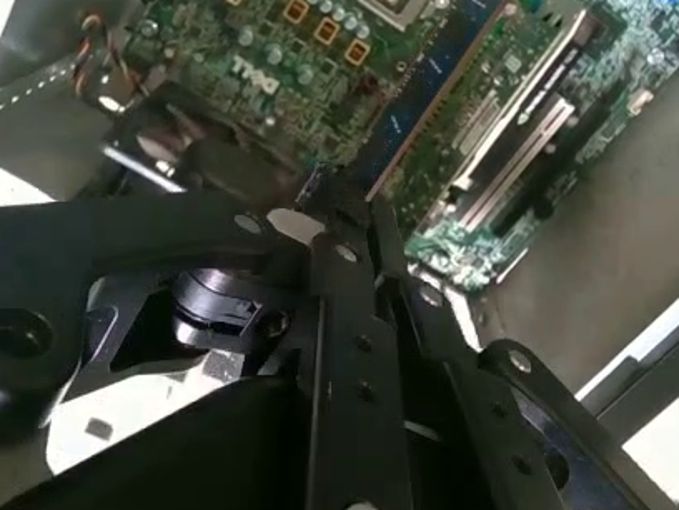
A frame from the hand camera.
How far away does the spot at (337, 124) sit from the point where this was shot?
35.6 cm

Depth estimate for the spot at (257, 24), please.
33.2 cm

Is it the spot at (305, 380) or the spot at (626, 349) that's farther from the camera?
the spot at (626, 349)

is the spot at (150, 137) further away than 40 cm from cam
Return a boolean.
false

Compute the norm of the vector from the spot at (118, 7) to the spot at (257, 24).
6.8 cm

